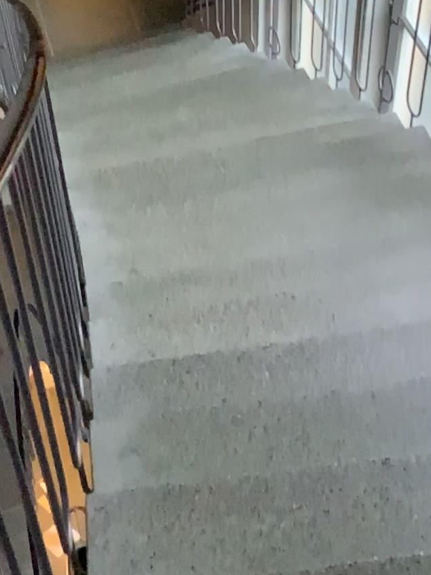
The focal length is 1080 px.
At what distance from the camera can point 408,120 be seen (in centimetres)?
495

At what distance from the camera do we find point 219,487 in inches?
84.3

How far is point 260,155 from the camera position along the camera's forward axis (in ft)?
15.6

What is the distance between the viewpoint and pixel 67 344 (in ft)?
6.71

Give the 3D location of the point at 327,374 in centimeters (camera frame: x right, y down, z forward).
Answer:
(27, 21, 259)

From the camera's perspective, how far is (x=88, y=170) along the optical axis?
4.72 meters

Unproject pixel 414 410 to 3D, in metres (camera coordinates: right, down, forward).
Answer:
(0.44, 0.27, 2.38)

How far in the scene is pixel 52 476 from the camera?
67.5 inches

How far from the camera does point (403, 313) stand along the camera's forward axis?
290 centimetres

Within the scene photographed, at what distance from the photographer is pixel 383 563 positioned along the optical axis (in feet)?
5.94

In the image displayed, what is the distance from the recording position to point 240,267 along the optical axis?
11.1ft
